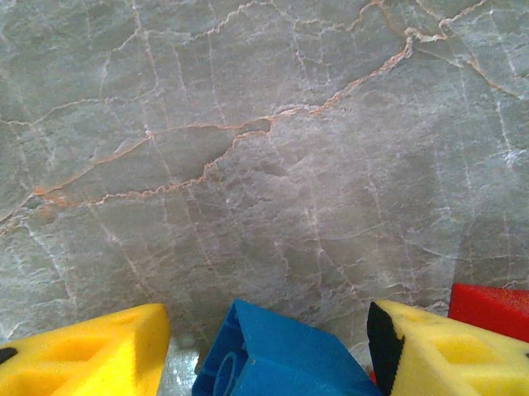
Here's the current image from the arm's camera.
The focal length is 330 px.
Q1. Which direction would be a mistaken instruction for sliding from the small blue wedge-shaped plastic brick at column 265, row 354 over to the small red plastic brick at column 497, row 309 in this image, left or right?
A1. Left

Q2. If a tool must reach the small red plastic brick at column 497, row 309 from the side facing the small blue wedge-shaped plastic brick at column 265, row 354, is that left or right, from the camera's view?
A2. Left

